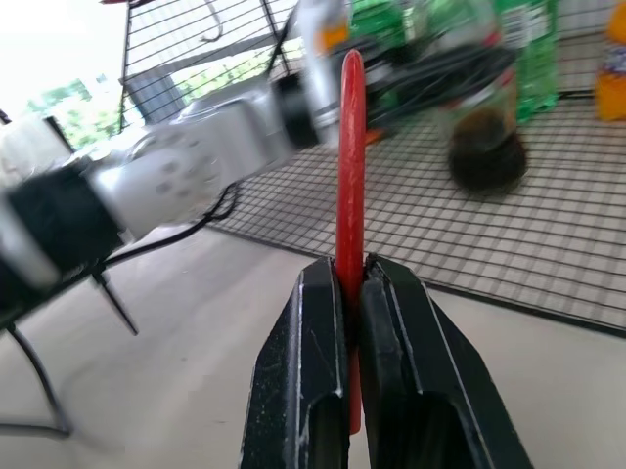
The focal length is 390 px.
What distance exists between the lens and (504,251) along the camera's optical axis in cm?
24.1

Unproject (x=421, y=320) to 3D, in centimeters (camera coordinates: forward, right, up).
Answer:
(6.7, 1.9, -1.5)

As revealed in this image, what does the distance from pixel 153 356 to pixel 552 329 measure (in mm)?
256

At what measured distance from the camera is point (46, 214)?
0.20 meters

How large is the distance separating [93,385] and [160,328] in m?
0.06

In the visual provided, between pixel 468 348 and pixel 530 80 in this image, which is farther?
pixel 530 80

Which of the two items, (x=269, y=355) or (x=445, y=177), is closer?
(x=269, y=355)

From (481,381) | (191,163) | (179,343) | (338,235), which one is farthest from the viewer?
(179,343)

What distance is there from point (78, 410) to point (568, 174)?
0.39m

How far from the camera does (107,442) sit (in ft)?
0.77

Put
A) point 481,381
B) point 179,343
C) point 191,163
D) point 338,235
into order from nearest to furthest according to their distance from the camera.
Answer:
point 481,381
point 338,235
point 191,163
point 179,343

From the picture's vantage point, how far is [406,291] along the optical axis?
7.3 centimetres

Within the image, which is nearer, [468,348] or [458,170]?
[468,348]

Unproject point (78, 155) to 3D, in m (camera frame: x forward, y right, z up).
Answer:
(0.213, -0.129, 0.045)

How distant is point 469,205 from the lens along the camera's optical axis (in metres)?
0.29

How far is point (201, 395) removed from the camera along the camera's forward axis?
0.783ft

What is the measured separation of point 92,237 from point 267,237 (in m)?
0.16

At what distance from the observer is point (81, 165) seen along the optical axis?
0.21 meters

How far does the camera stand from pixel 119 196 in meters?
0.21

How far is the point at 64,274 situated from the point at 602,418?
264 millimetres

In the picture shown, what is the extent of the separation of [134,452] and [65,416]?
0.256 feet

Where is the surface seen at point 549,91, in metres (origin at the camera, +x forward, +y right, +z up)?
(0.318, 0.200, 0.121)

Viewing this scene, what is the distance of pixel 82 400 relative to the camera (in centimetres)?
26.9
